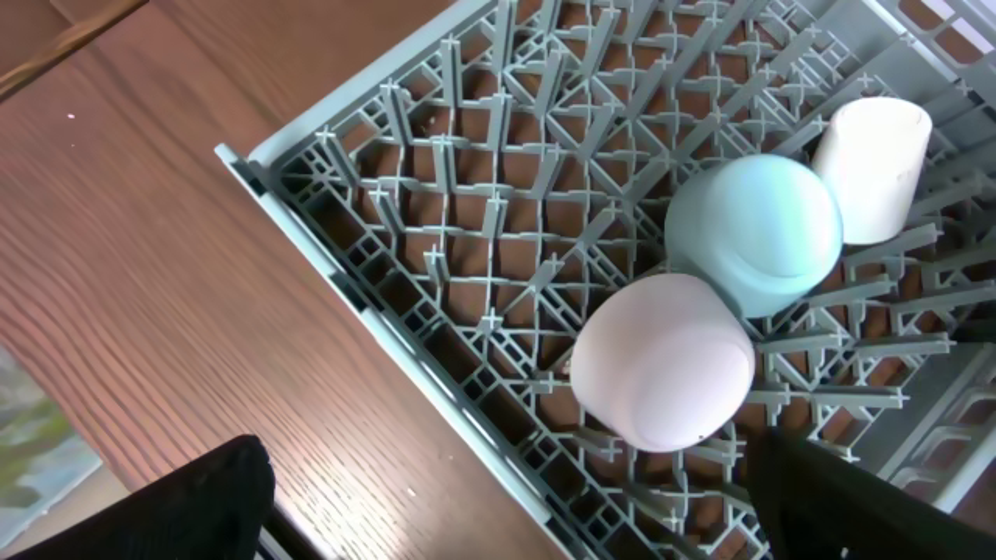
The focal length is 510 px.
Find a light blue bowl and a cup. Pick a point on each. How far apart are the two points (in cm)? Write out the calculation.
Light blue bowl: pixel (754, 234), depth ≈ 32.9 cm
Cup: pixel (872, 148), depth ≈ 33.9 cm
Gap across the image ≈ 10.4 cm
Depth gap = 33.9 - 32.9 = 1.0 cm
Total distance = sqrt(gap across the image^2 + depth gap^2) = sqrt(10.4^2 + 1.0^2) = 10.4 cm
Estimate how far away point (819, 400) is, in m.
0.388
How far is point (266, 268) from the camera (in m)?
0.397
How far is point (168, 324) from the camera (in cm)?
38.5
